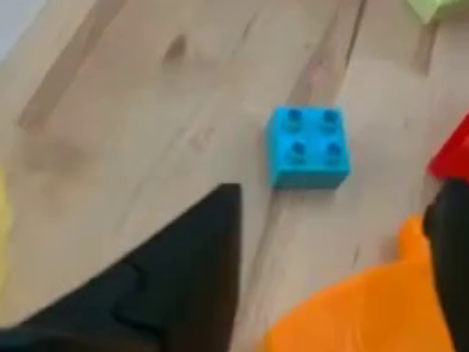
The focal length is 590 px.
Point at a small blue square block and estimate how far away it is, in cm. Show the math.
Pixel: (308, 144)
Endpoints: (308, 107), (308, 187)
Apparent size = 187 − 107 = 80 px
Real size ≈ 3.6 cm
Distance = focal length × real size / apparent size = 590 × 3.6 / 80 = 26.6 cm
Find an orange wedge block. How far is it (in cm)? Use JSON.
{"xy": [364, 318], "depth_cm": 21.2}
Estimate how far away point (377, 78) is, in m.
0.311
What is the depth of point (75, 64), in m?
0.277
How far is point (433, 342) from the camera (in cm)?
21.3
